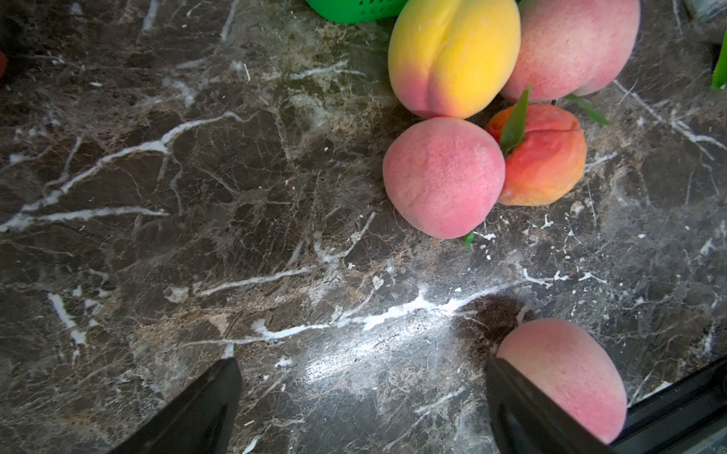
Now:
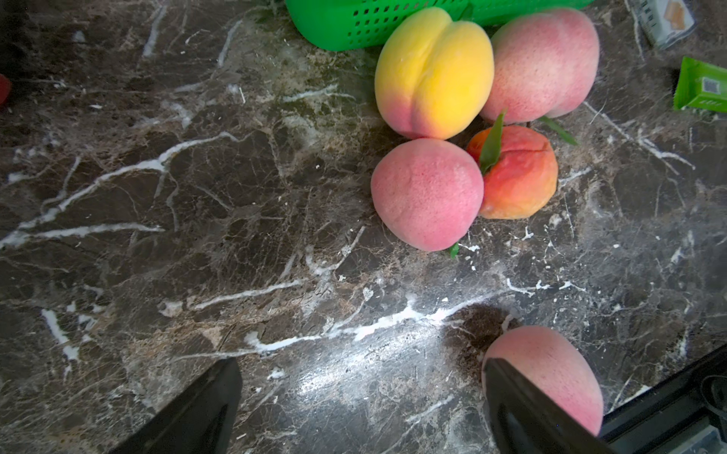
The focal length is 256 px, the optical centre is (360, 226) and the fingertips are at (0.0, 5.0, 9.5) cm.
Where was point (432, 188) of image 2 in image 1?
[451, 170]
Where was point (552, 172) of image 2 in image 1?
[581, 154]
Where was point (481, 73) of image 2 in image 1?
[507, 43]
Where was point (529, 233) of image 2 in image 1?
[549, 221]
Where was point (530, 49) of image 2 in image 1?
[562, 16]
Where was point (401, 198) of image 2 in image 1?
[416, 182]
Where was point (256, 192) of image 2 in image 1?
[263, 176]
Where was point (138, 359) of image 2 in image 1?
[144, 345]
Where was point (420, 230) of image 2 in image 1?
[435, 215]
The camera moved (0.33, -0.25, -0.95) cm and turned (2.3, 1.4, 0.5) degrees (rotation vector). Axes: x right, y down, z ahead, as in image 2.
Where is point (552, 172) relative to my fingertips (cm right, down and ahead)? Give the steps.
Same point in image 1: (581, 154)
Lens distortion: small
Without the rotation = (581, 154) rotated by (-2.3, -1.4, -0.5) degrees = (568, 164)
Disparity in x = 568 - 552 = 16 px
Pixels from centre = 568 - 360 = 208 px
Depth = (focal length · move right - pixels from centre · move ahead) / disparity = (256 · 0.33 - 208 · (-0.95)) / 16 = (84.48 - (-197.6)) / 16 = 282.08 / 16 = 17.6 cm
Right of the camera ≈ 13.3 cm
Down from the camera ≈ -3.5 cm
Offset = (right, down, depth) - fingertips = (13.3, -3.5, 17.6) - (0.0, 5.0, 9.5) = (13.3, -8.5, 8.1) cm
Between the fingers? no
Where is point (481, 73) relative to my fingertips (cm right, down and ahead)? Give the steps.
Same point in image 1: (507, 43)
Lens distortion: small
Without the rotation = (507, 43) rotated by (-2.3, -1.4, -0.5) degrees = (493, 59)
Disparity in y = 59 - 73 = -14 px
Pixels from centre = 59 - 226 = -167 px
Depth = (focal length · move down - pixels from centre · move ahead) / disparity = (256 · (-0.25) - (-167) · (-0.95)) / (-14) = (-64 - 158.65) / (-14) = -222.65 / (-14) = 15.9 cm
Right of the camera ≈ 7.6 cm
Down from the camera ≈ -8.9 cm
Offset = (right, down, depth) - fingertips = (7.6, -8.9, 15.9) - (0.0, 5.0, 9.5) = (7.6, -13.9, 6.4) cm
Between the fingers? no
